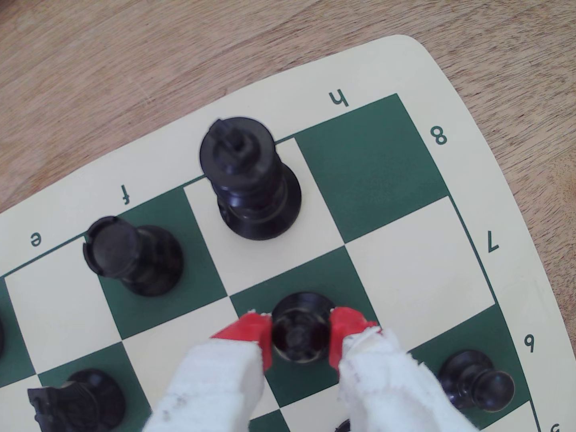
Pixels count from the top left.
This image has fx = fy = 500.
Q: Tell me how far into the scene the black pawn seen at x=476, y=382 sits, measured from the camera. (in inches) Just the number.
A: 4.5
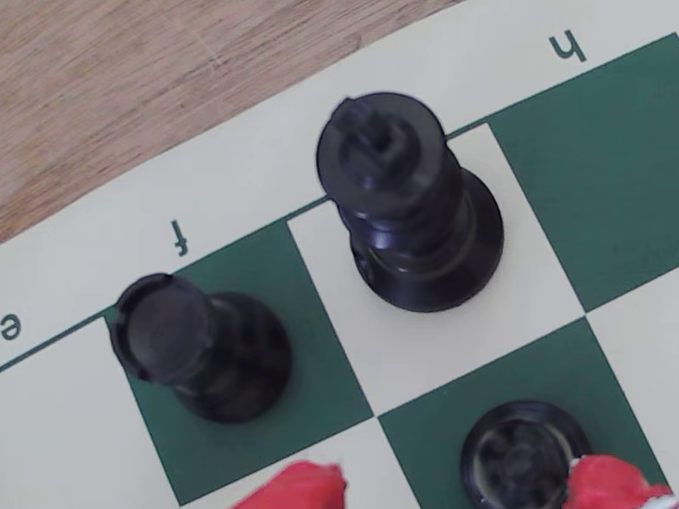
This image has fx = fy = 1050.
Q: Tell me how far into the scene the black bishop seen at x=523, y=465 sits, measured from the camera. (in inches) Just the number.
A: 5.7
